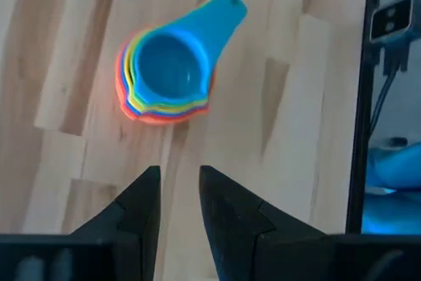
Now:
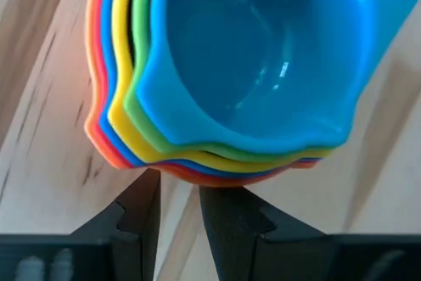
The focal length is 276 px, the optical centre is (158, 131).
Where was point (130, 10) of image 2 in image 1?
[130, 62]
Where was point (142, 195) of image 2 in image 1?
on the gripper
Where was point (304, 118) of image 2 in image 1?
[193, 85]
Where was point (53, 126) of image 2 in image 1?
[103, 116]
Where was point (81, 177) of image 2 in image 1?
[118, 137]
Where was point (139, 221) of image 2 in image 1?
on the gripper
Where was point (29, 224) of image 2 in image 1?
[99, 162]
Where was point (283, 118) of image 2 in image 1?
[187, 87]
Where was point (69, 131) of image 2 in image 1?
[110, 117]
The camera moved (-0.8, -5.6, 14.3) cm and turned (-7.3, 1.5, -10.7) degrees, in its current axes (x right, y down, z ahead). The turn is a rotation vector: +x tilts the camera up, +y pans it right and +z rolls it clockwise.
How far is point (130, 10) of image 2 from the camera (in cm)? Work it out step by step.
Same point in image 1: (130, 62)
Lens distortion: small
Corrected for the turn = (130, 62) rotated by (7.3, -1.5, 10.7) degrees = (139, 18)
Disparity in x = 139 - 130 = 9 px, too small to triangulate
Estimated depth: about 5.9 cm
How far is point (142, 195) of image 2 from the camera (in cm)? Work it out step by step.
Same point in image 1: it moves with the camera, so can't triangulate
Estimated depth: about 7.7 cm
